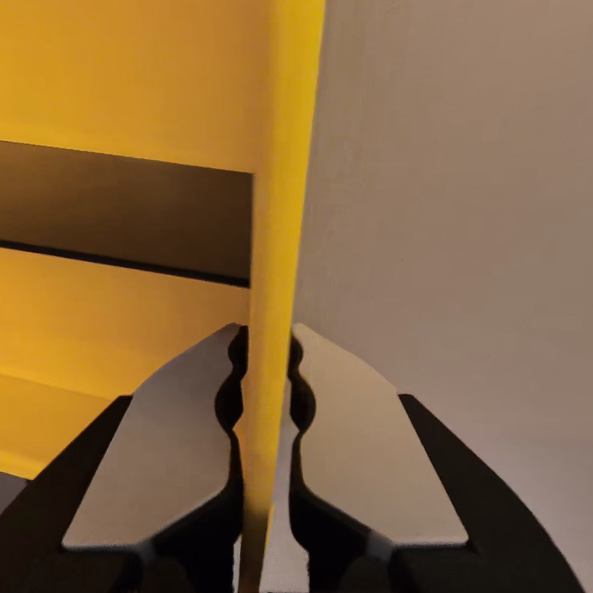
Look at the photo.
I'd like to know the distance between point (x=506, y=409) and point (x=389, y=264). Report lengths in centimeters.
8.3 cm.
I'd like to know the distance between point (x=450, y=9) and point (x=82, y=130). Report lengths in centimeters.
11.9 cm.
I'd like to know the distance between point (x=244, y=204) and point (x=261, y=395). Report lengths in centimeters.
6.4 cm.
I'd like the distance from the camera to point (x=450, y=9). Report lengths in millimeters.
116 mm.
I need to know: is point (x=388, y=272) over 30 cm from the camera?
No.
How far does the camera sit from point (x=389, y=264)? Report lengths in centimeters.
14.9 cm.
